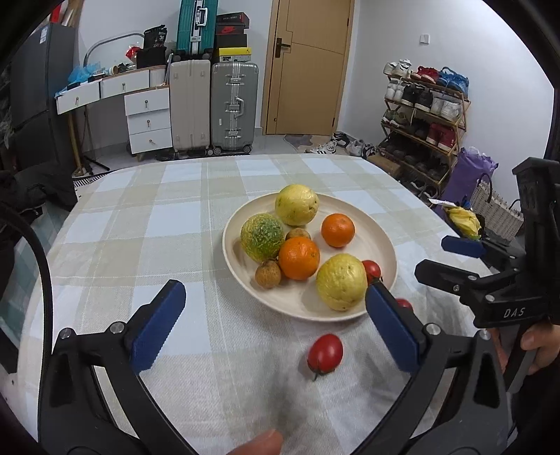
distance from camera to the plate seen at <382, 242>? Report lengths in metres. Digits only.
0.246

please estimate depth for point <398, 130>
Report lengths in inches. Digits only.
52.1

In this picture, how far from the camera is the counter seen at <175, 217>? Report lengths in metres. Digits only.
0.273

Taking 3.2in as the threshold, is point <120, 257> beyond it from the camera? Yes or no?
Yes.

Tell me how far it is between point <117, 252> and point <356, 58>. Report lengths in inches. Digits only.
101.2

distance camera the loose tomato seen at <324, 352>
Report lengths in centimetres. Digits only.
13.3

